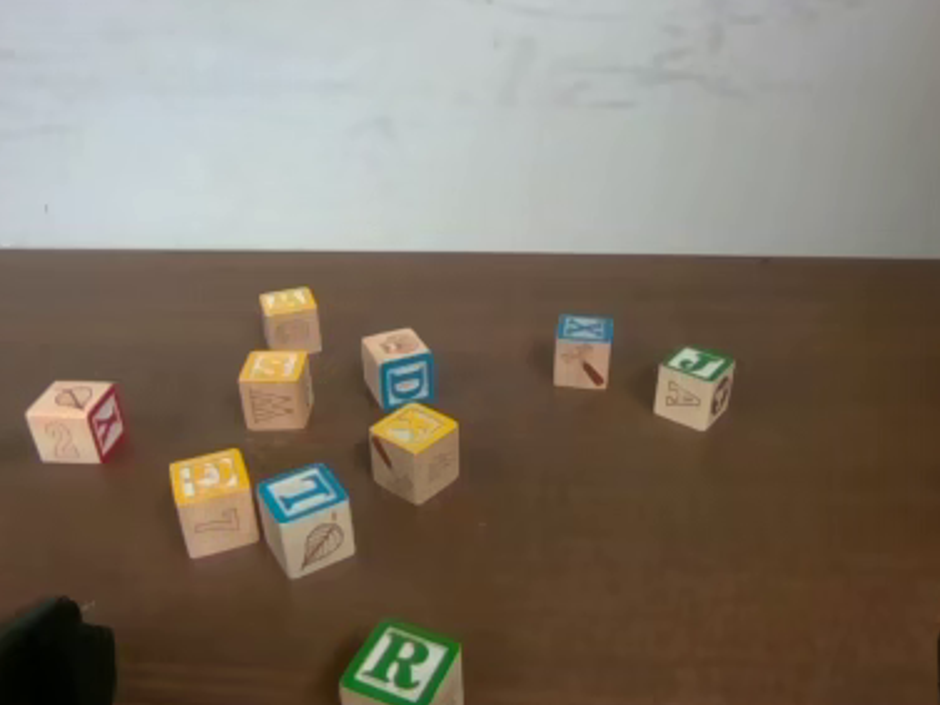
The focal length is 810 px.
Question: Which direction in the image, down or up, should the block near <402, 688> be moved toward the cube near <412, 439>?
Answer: Up.

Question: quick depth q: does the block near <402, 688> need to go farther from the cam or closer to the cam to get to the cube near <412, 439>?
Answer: Farther.

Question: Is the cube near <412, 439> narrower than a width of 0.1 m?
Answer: Yes.

